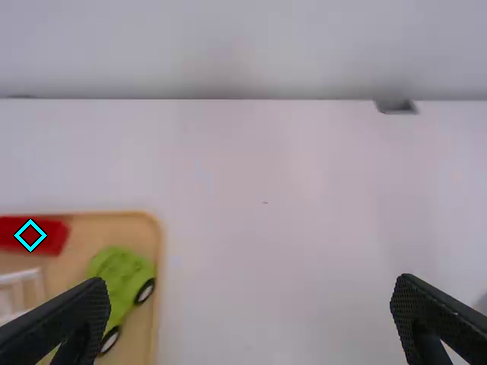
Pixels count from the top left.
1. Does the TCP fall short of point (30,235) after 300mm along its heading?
No.
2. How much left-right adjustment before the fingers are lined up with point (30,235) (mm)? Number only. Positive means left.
+220
